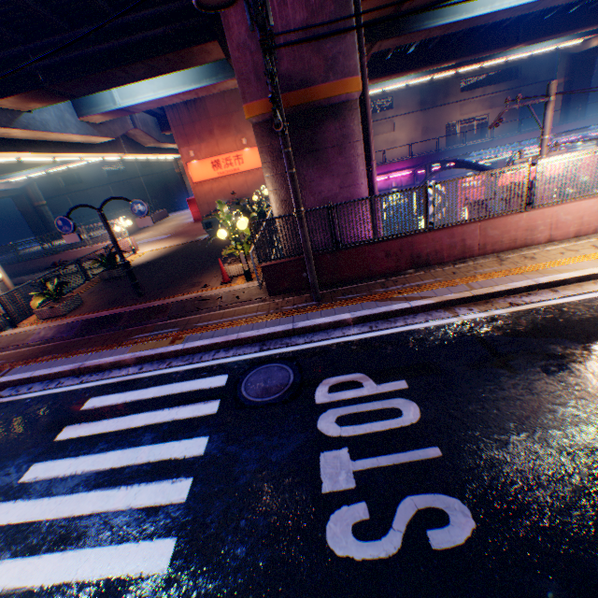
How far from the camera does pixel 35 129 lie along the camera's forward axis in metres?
13.6

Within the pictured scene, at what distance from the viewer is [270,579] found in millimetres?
3062

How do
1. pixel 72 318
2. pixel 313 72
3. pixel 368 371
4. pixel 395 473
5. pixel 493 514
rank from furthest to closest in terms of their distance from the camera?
pixel 72 318, pixel 313 72, pixel 368 371, pixel 395 473, pixel 493 514

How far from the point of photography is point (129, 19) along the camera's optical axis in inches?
405

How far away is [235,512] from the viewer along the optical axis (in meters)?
3.74

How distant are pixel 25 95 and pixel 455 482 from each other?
18070 millimetres

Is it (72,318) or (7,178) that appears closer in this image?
(72,318)

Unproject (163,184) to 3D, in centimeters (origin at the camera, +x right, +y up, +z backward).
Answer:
(-2279, 1919, -5012)

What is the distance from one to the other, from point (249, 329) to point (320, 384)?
2.68 meters

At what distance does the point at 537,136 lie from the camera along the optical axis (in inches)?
1085

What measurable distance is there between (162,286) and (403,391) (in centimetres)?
991

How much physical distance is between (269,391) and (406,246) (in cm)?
544

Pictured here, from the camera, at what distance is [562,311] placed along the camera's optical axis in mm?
5895

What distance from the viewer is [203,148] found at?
24000 millimetres

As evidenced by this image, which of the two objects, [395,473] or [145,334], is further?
[145,334]

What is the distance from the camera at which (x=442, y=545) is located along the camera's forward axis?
3023 mm

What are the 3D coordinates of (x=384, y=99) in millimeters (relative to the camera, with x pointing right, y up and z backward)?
(12742, 29732, -44562)

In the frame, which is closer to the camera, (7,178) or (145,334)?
(145,334)

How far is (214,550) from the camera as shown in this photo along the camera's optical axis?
3.41m

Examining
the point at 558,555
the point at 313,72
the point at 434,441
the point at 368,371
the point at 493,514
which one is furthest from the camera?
the point at 313,72

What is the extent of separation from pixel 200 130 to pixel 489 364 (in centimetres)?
2579

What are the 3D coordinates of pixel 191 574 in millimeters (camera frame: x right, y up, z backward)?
(-1173, -2991, -3250)

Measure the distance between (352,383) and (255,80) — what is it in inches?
316
